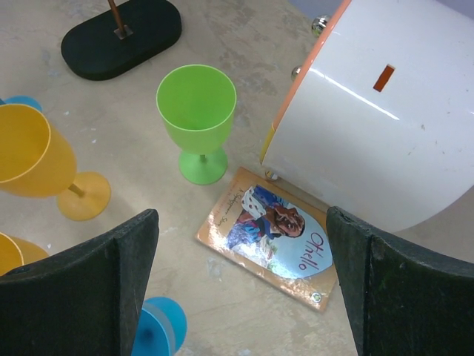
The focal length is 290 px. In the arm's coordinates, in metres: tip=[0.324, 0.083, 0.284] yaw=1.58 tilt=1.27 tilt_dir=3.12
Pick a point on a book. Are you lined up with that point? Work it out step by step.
Book: at (259, 225)
Where the gripper would land if it went straight down: (225, 266)
Error right in the image: about 0.047 m
Error up in the image: about 0.057 m
Image right, in the arm's axes = (cos(yaw), sin(yaw)) = (cos(1.58), sin(1.58)) = (-0.009, 1.000)
Image up, in the arm's axes = (-sin(yaw), cos(yaw)) = (-1.000, -0.009)
Move = error right * image right + error up * image up = 0.047 * (-0.009, 1.000) + 0.057 * (-1.000, -0.009) = (-0.057, 0.046) m
Goal = tip + move = (0.324, 0.083) + (-0.057, 0.046) = (0.267, 0.129) m
Distance to move = sqrt((-0.057)^2 + 0.046^2) = 0.073 m
Lined up (within 0.02 m)? 0.073 >= 0.02, so no
